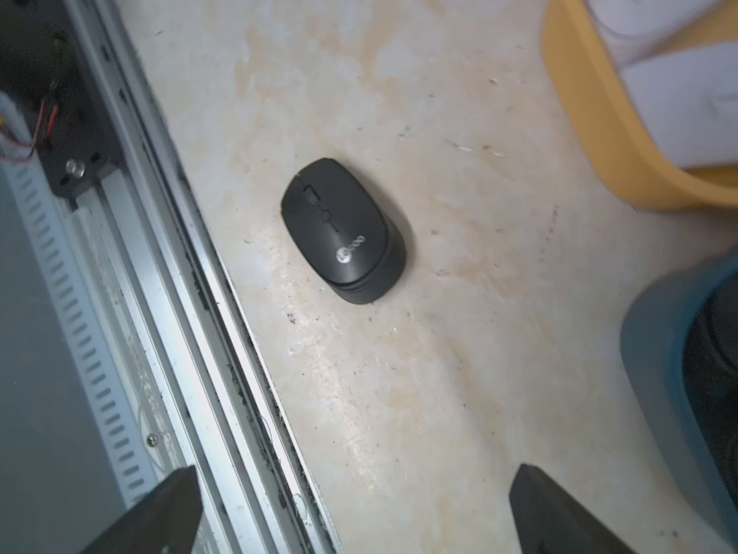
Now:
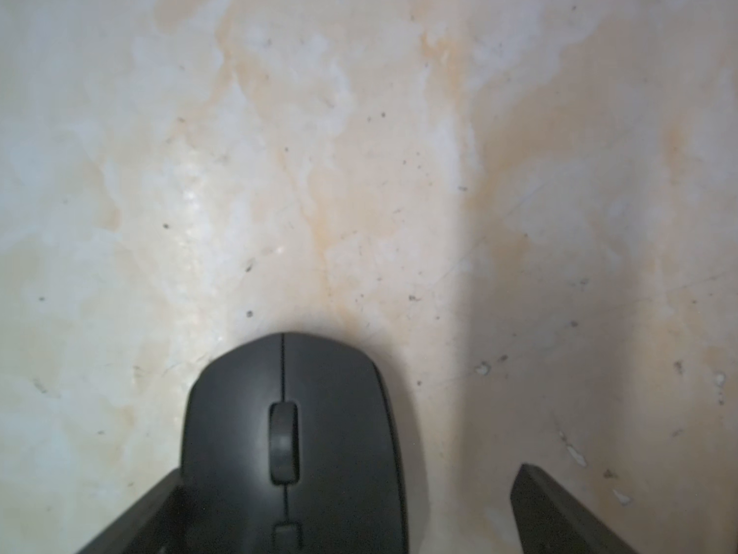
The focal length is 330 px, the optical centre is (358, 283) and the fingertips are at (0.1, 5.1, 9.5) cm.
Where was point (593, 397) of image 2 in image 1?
[458, 119]
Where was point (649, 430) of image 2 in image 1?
[494, 115]
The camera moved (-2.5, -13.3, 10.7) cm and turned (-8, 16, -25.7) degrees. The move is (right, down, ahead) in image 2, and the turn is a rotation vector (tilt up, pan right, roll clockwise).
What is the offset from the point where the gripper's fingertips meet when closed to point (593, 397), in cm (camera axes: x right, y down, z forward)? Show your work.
Same point in image 1: (458, 119)
Lens distortion: small, but non-square pixels can throw off triangulation
Depth ≈ 10.2 cm
Right of the camera ≈ 7.3 cm
Down from the camera ≈ 3.3 cm
Offset = (right, down, depth) − fingertips = (7.3, 3.3, 10.2) − (0.1, 5.1, 9.5) = (7.2, -1.8, 0.7) cm
Between the fingers? no
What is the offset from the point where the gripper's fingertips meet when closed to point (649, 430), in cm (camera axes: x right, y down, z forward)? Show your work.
Same point in image 1: (494, 115)
Lens distortion: small, but non-square pixels can throw off triangulation
Depth ≈ 10.4 cm
Right of the camera ≈ 9.2 cm
Down from the camera ≈ 4.3 cm
Offset = (right, down, depth) − fingertips = (9.2, 4.3, 10.4) − (0.1, 5.1, 9.5) = (9.1, -0.8, 0.9) cm
Between the fingers? no
